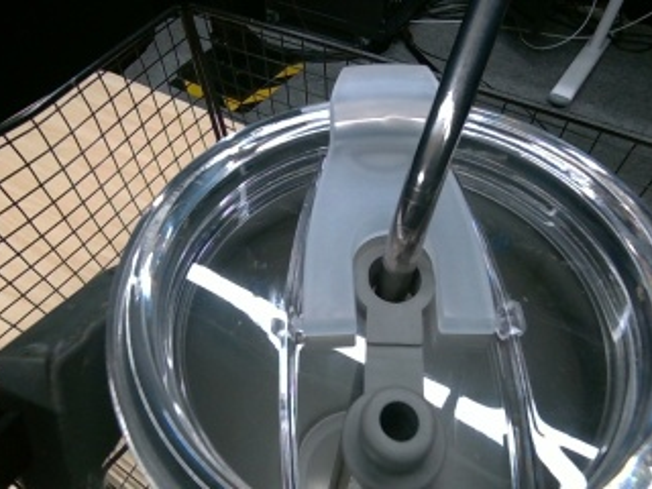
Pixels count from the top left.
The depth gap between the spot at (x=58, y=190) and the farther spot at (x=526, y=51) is 118cm.
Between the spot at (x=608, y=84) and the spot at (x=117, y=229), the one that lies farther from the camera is the spot at (x=608, y=84).
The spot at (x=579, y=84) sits 140cm from the camera.
